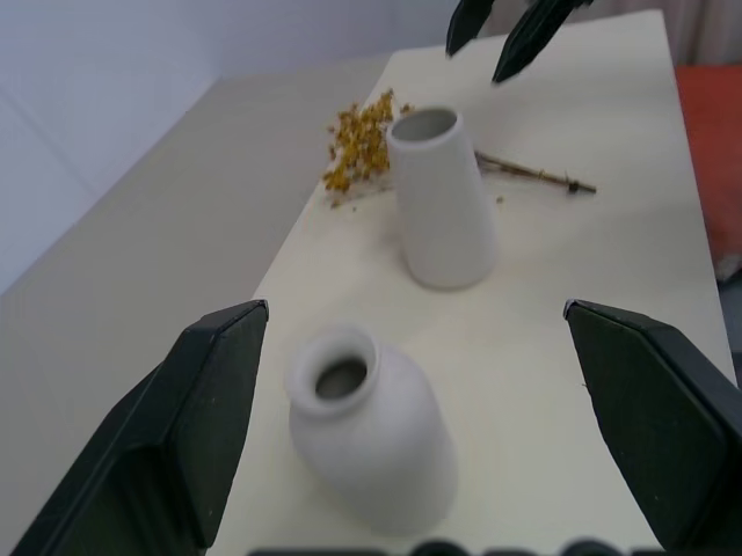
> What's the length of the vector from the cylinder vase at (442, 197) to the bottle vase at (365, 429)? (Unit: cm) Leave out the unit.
19
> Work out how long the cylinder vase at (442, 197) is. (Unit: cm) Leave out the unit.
14
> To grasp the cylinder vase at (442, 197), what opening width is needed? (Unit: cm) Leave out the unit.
6
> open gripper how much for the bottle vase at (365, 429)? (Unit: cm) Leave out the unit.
7
